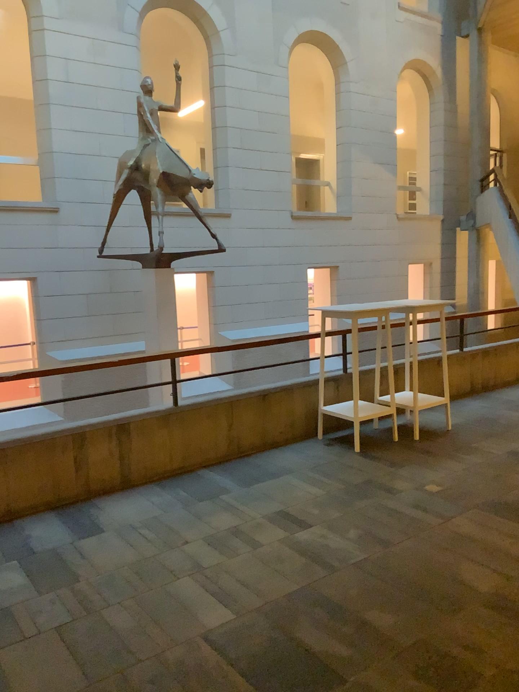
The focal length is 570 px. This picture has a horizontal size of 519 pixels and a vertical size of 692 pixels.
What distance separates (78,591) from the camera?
278 centimetres

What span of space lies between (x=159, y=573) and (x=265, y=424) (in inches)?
83.3

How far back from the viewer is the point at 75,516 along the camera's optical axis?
3658 millimetres

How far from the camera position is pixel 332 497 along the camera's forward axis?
12.5 feet

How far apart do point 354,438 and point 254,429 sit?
836 mm

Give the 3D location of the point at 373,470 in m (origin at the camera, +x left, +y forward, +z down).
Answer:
(-0.85, 4.27, 0.98)

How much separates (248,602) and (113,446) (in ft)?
6.00

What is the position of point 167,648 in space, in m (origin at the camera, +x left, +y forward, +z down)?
(0.37, 2.36, 1.27)

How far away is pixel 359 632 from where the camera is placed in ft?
7.88

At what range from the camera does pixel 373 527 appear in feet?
11.0

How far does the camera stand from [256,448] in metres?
4.89

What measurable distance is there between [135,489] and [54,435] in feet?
2.35

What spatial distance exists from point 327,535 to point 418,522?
571 millimetres

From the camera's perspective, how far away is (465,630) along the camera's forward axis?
7.83 feet

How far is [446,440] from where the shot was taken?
4832 mm

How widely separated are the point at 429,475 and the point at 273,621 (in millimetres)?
1982

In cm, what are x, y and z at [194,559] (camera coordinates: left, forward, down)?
(34, 305, 118)

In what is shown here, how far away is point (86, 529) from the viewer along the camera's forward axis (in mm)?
3445
